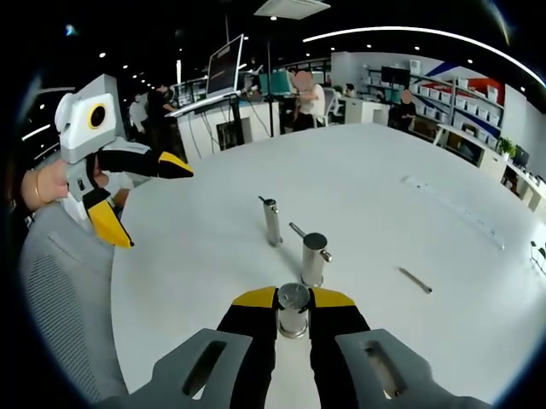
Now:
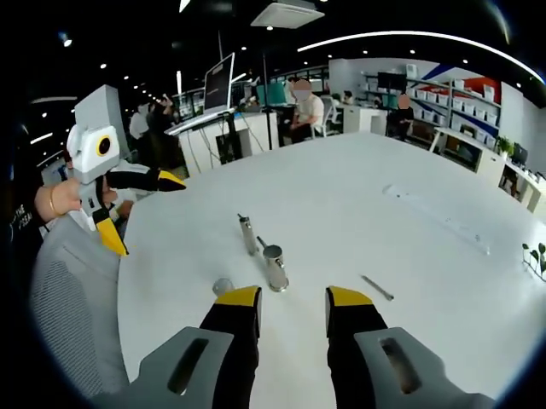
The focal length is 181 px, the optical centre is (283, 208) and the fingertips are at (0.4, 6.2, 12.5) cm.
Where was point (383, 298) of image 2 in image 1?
[420, 292]
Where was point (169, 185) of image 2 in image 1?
[171, 169]
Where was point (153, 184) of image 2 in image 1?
[153, 168]
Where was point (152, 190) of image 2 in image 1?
[151, 175]
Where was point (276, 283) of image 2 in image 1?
[310, 280]
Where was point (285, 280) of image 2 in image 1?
[320, 277]
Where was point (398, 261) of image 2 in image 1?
[430, 251]
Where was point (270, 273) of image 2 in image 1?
[303, 268]
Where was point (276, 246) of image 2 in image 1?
[319, 235]
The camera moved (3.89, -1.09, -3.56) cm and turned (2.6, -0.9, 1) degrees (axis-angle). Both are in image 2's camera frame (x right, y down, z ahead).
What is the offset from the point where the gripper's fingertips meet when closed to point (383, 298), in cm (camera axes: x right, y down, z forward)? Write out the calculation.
Match in image 1: (420, 292)
Lens distortion: too large to triangulate
Depth ~ 17.8 cm
Right of the camera ~ 12.2 cm
Down from the camera ~ 11.2 cm
From the fingertips = (right, down, depth) - fingertips = (12.2, 11.2, 17.8) - (0.4, 6.2, 12.5) = (11.8, 5.0, 5.3) cm
Would the fingertips close on that exact spot? no
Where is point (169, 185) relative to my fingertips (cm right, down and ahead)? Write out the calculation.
Match in image 1: (171, 169)
Lens distortion: too large to triangulate
Depth ~ 22.9 cm
Right of the camera ~ -17.0 cm
Down from the camera ~ -3.4 cm
From the fingertips = (right, down, depth) - fingertips = (-17.0, -3.4, 22.9) - (0.4, 6.2, 12.5) = (-17.4, -9.6, 10.4) cm
Would the fingertips close on that exact spot? no
